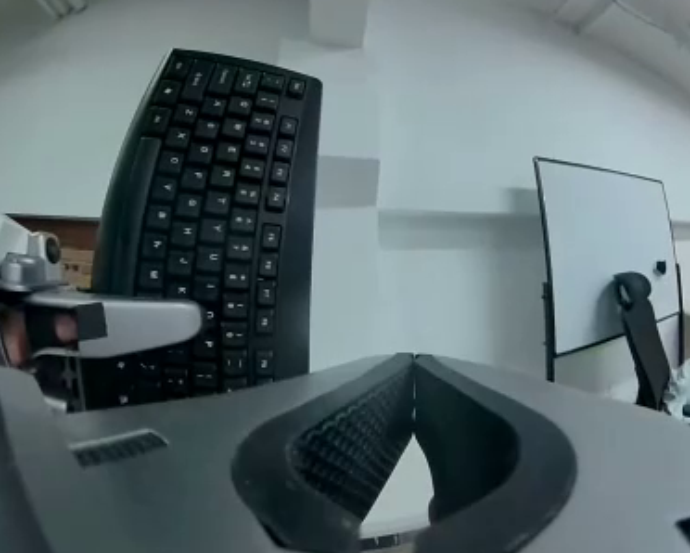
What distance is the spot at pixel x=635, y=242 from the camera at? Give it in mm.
It's about 1014 mm away.
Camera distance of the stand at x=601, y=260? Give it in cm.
99.3 cm or so.
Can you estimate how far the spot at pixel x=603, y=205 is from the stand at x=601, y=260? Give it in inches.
Close to 12.0 in.
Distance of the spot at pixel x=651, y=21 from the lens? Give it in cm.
It's about 73.5 cm away.
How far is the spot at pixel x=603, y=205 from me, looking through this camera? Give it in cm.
Approximately 100.2 cm.
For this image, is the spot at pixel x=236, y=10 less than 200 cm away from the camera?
yep
